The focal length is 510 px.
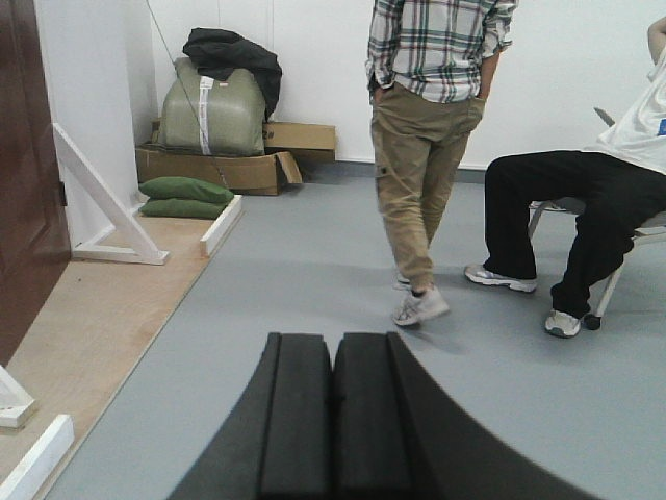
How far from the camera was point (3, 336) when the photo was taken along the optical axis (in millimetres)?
1522

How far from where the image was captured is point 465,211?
10.065 feet

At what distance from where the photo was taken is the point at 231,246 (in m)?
2.445

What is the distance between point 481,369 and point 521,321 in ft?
1.280

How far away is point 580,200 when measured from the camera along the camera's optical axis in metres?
1.948

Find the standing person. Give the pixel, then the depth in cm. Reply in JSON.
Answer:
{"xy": [428, 125], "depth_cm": 176.8}

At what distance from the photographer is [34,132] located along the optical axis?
1.830 meters

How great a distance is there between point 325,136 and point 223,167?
682mm

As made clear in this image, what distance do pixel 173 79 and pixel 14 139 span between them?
2.027 metres

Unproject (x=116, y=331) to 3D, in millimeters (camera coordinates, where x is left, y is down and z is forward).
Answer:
(723, 327, 1730)

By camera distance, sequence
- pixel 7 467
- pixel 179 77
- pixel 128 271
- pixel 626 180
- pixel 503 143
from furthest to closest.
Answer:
1. pixel 503 143
2. pixel 179 77
3. pixel 128 271
4. pixel 626 180
5. pixel 7 467

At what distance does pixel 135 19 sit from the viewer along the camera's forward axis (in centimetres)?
321.2

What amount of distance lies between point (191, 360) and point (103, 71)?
4.860 feet

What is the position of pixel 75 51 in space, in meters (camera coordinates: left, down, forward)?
(1.050, -0.745, 2.118)

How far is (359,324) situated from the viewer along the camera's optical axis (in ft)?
6.137

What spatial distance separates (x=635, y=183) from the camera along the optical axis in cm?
175.1

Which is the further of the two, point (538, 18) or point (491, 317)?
point (538, 18)

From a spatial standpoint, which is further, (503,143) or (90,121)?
(503,143)
